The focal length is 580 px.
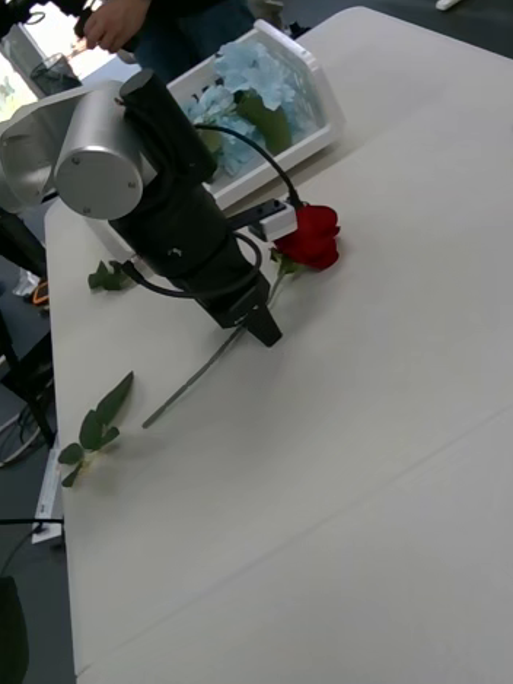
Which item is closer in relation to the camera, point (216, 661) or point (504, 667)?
point (504, 667)

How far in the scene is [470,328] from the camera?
50.4 cm

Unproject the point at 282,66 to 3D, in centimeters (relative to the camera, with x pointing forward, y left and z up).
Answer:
(79.3, -3.6, 39.3)

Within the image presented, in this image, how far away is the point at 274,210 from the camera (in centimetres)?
57.0

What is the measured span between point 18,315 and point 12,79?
2.748m

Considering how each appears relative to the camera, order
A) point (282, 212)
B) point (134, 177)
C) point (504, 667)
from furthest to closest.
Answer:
point (282, 212) → point (134, 177) → point (504, 667)

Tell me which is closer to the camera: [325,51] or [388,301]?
[388,301]

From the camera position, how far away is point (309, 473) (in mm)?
491

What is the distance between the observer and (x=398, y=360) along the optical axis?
0.518 metres

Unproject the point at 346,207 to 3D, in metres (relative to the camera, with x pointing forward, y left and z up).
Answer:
(0.689, -0.109, 0.164)

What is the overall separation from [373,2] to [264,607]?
316.8 centimetres

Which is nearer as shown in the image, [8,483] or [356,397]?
[356,397]

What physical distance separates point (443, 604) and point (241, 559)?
0.531 feet

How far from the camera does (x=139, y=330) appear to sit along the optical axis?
72.8 centimetres

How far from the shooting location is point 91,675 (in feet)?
1.548

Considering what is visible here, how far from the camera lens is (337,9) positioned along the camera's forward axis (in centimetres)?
300.7

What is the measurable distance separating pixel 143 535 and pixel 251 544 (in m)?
0.114

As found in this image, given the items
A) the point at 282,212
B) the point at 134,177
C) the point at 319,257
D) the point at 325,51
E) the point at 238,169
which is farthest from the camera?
the point at 325,51

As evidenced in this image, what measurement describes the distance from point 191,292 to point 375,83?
0.508 meters

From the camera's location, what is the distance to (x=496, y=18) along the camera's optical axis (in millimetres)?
2218

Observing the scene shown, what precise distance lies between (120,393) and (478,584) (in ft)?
1.389

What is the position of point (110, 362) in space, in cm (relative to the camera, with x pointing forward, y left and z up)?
(71.5, 18.1, -2.4)

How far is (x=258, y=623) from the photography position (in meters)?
0.434
